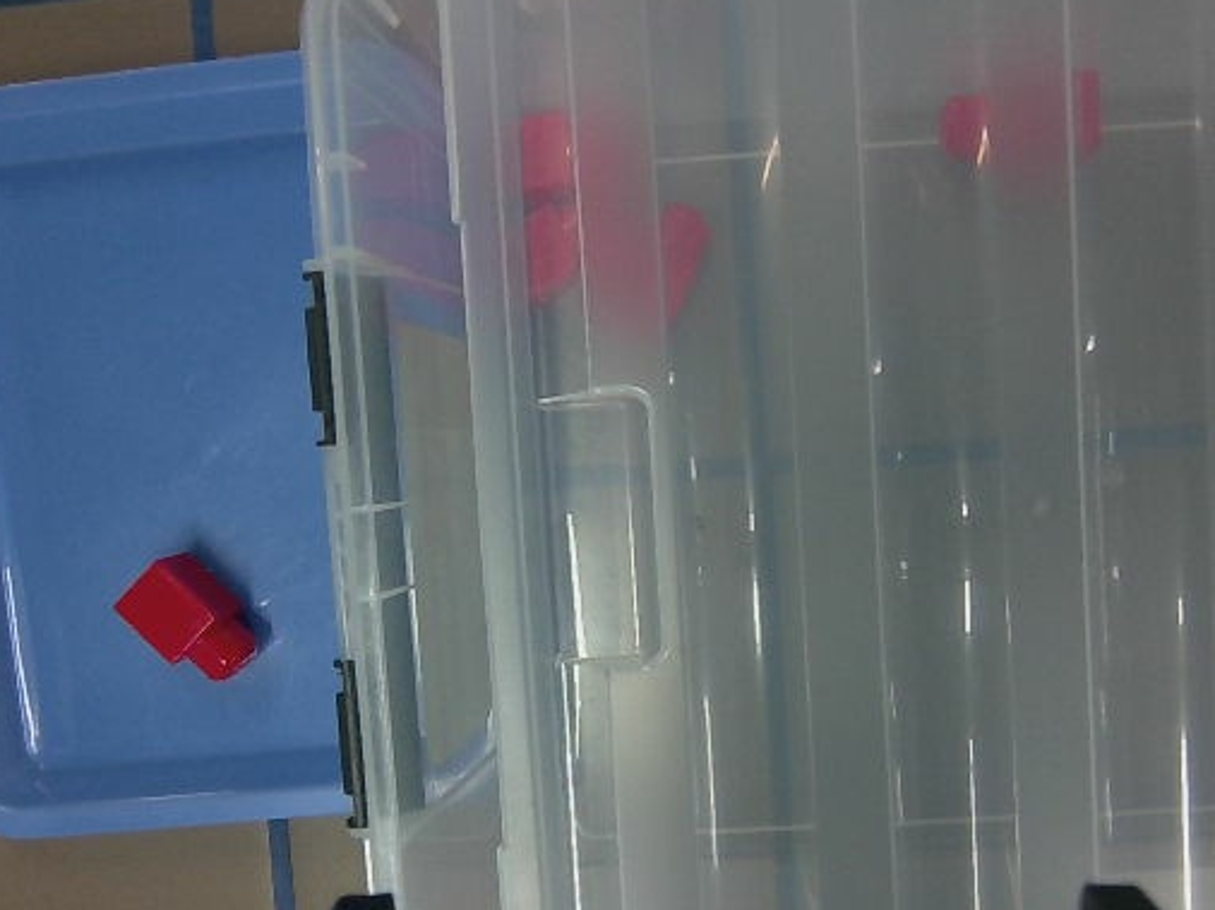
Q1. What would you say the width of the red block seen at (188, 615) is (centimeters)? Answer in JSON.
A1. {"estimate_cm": 5.9}

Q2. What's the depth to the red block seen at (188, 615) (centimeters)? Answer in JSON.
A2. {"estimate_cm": 48.5}

